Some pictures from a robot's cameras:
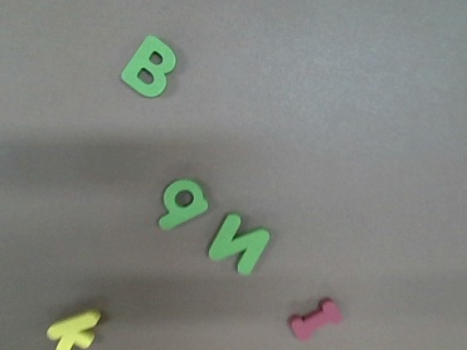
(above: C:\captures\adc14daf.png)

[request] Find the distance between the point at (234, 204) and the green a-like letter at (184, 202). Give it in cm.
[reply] 3.1
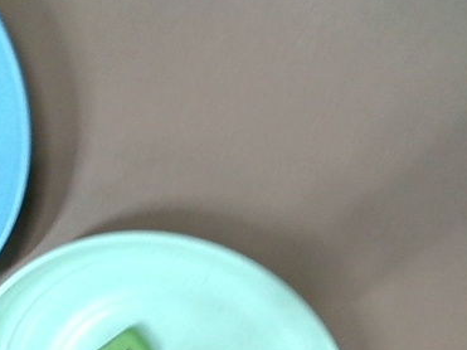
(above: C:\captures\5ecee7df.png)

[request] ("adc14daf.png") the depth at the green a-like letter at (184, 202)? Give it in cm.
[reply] 30.6
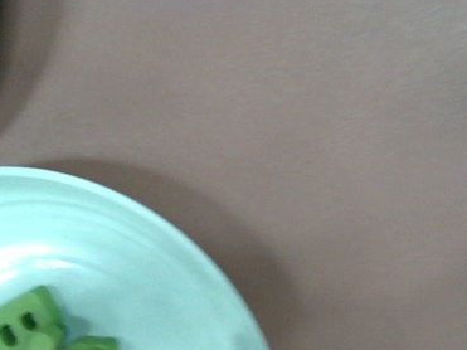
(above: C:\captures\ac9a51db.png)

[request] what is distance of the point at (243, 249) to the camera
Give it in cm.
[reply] 19.0
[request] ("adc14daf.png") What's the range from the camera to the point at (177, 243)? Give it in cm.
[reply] 30.9
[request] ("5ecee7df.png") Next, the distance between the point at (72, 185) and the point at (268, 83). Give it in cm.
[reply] 10.8
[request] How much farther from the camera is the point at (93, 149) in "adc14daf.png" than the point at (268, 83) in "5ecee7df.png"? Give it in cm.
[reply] 7.0
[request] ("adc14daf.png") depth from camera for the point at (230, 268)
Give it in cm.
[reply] 31.1
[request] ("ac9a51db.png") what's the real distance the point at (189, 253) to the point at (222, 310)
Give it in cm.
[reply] 2.6
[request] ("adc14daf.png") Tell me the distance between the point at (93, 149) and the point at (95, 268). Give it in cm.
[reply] 7.6
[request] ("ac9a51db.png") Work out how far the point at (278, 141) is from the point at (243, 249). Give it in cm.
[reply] 4.4
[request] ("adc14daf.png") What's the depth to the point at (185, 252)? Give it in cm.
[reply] 30.9
